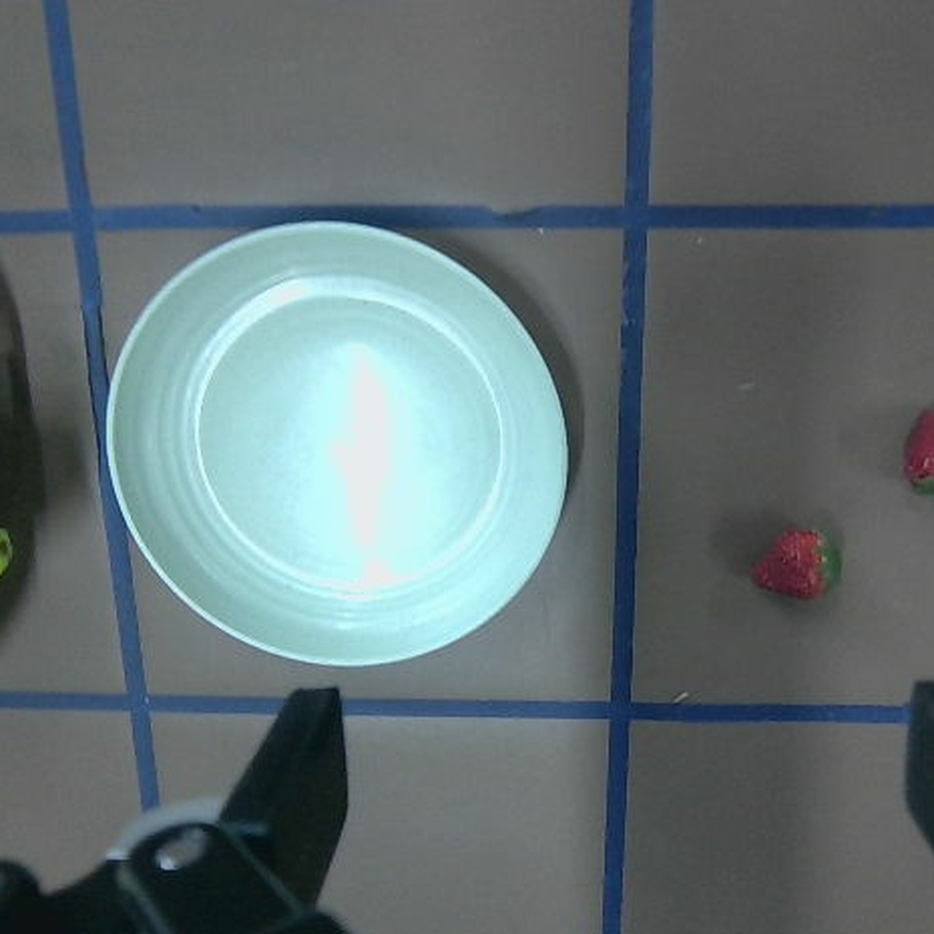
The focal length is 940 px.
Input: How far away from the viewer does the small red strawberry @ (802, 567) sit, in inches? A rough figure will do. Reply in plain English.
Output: Along the camera's viewing axis, the small red strawberry @ (802, 567) is 16 in out.
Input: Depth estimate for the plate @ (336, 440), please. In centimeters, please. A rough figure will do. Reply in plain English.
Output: From the viewpoint of this photo, the plate @ (336, 440) is 42 cm away.
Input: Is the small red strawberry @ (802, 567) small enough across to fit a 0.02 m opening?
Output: no
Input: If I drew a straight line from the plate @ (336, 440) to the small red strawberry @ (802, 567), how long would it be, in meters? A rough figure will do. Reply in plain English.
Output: The vector from the plate @ (336, 440) to the small red strawberry @ (802, 567) has a length of 0.22 m.
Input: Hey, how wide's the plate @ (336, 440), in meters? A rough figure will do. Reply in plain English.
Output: In reality, the plate @ (336, 440) is 0.20 m wide.
